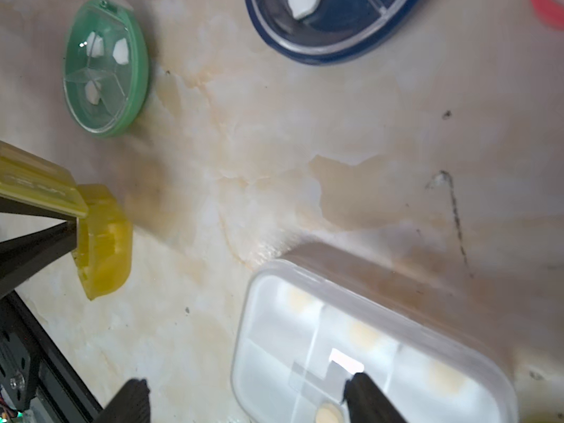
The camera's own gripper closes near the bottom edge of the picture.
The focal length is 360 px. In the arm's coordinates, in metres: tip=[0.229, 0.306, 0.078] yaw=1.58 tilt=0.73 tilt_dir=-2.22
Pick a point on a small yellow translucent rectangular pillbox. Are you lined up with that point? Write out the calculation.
Small yellow translucent rectangular pillbox: at (107, 247)
Where the gripper would land if it went straight down: (326, 336)
Gap right in the picture ≈ -0.118 m
Gap up in the picture ≈ 0.022 m
Picture right, in the arm's axes = (cos(yaw), sin(yaw)) = (cos(1.58), sin(1.58)) = (-0.009, 1.000)
Picture up, in the arm's axes = (-sin(yaw), cos(yaw)) = (-1.000, -0.009)
Move = gap right · picture right + gap up · picture up = -0.118 · (-0.009, 1.000) + 0.022 · (-1.000, -0.009) = (-0.021, -0.118) m
New position = tip + move = (0.229, 0.306) + (-0.021, -0.118) = (0.208, 0.188) m
Length of the move = √((-0.021)² + (-0.118)²) = 0.120 m
Lined up (within 0.02 m)? 0.120 ≥ 0.02, so no
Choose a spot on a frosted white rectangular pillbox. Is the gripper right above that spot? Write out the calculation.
Frosted white rectangular pillbox: at (411, 329)
Where the gripper would land if it went straight down: (326, 336)
Gap right in the picture ≈ 0.028 m
Gap up in the picture ≈ 0.008 m
Picture right, in the arm's axes = (cos(yaw), sin(yaw)) = (cos(1.58), sin(1.58)) = (-0.009, 1.000)
Picture up, in the arm's axes = (-sin(yaw), cos(yaw)) = (-1.000, -0.009)
Move = gap right · picture right + gap up · picture up = 0.028 · (-0.009, 1.000) + 0.008 · (-1.000, -0.009) = (-0.008, 0.028) m
New position = tip + move = (0.229, 0.306) + (-0.008, 0.028) = (0.221, 0.334) m
Length of the move = √((-0.008)² + 0.028²) = 0.029 m
Lined up (within 0.02 m)? 0.029 ≥ 0.02, so no
